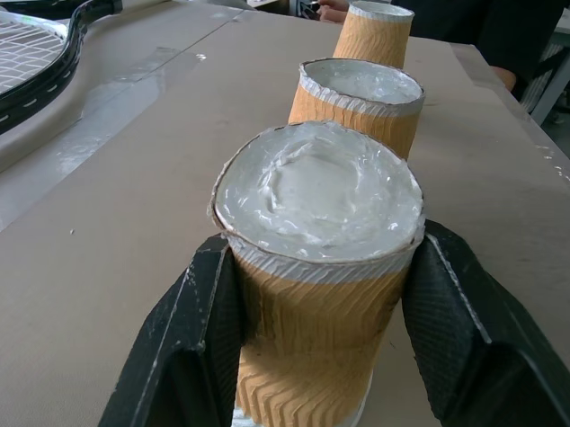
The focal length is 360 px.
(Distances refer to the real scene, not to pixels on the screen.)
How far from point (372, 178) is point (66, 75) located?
0.964 ft

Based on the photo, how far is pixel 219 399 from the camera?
64 millimetres

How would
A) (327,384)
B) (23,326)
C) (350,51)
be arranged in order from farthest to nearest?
1. (350,51)
2. (23,326)
3. (327,384)

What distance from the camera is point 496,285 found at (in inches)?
2.58

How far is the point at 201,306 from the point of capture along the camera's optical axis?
64 millimetres

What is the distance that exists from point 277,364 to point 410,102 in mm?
94

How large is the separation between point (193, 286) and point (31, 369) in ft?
0.30

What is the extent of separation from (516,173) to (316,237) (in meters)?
0.26

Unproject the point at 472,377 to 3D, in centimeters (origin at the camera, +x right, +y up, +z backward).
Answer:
(3.3, -2.9, -6.1)

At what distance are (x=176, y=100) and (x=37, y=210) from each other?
15.6 cm

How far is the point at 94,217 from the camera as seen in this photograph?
18.1cm

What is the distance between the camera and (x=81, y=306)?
13.9 cm

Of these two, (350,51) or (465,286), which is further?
(350,51)

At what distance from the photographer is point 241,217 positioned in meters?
0.08

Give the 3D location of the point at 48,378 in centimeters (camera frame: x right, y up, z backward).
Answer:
(-7.9, -5.6, -11.8)

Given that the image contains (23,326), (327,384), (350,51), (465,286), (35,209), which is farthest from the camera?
(350,51)

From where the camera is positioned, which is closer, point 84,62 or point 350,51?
point 350,51

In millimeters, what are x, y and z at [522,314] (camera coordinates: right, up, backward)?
(42, -18, -61)

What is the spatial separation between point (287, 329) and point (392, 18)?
245 mm

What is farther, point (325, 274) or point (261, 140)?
point (261, 140)

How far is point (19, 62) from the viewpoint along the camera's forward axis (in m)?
0.28

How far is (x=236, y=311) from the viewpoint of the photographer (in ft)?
0.26

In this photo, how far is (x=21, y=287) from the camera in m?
0.14
